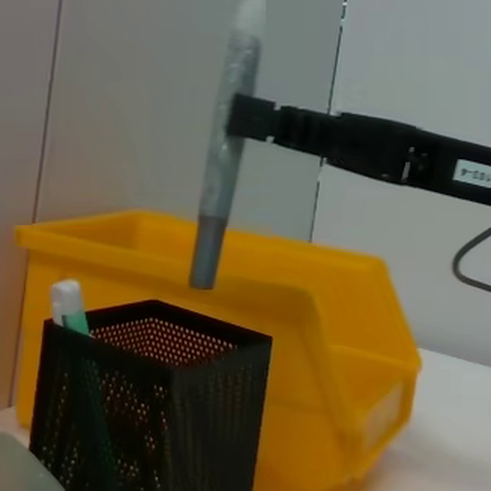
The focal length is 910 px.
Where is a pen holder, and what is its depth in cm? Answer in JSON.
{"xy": [153, 409], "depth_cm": 35.2}
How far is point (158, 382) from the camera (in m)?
0.351
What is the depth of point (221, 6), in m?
0.714
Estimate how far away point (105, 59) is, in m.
0.602
